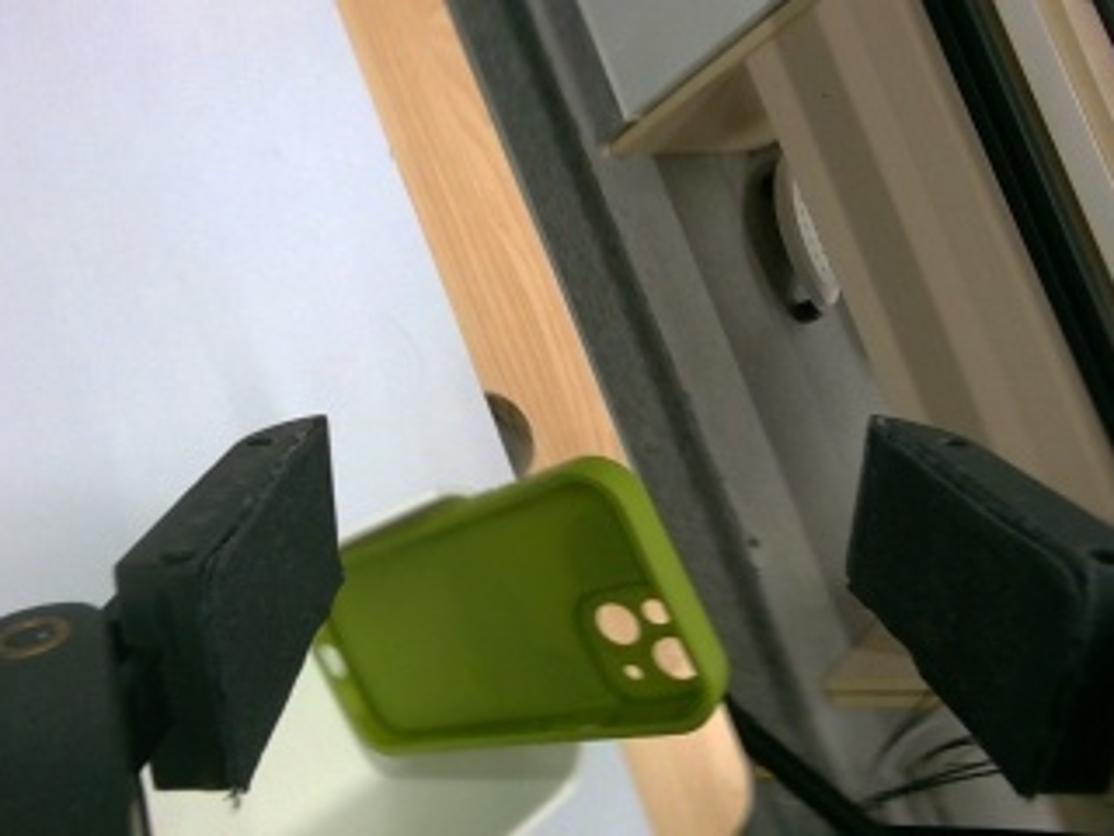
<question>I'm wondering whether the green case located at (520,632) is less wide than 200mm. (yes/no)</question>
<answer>yes</answer>
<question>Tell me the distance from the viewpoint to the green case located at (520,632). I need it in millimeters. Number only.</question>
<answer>223</answer>
